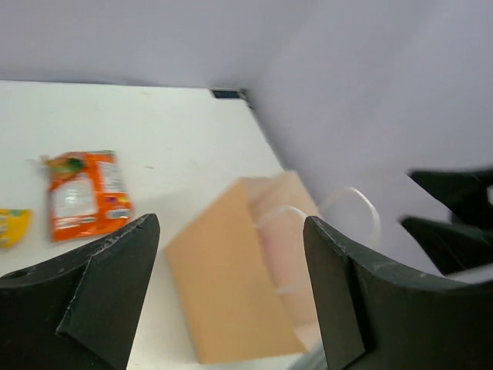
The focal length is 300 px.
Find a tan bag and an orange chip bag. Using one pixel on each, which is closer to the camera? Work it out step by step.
Tan bag: at (232, 267), depth ≈ 38.8 cm
Orange chip bag: at (89, 203), depth ≈ 49.3 cm
Comparison: 38.8 < 49.3
Answer: tan bag
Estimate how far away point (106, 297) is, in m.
0.094
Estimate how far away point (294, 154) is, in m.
0.904
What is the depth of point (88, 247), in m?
0.100
